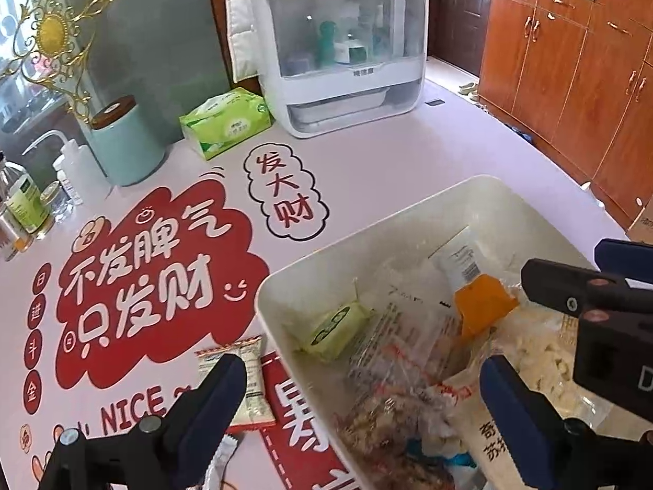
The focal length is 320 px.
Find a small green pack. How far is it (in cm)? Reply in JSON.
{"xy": [334, 330], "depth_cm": 24.3}
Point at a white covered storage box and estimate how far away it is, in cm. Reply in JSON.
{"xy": [345, 42], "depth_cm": 35.9}
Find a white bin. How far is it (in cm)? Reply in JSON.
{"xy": [277, 294], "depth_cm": 22.5}
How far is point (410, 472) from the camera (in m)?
0.186
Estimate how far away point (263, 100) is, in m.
0.442
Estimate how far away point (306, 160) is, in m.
0.423
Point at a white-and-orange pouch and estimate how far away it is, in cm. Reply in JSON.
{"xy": [482, 294], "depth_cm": 22.4}
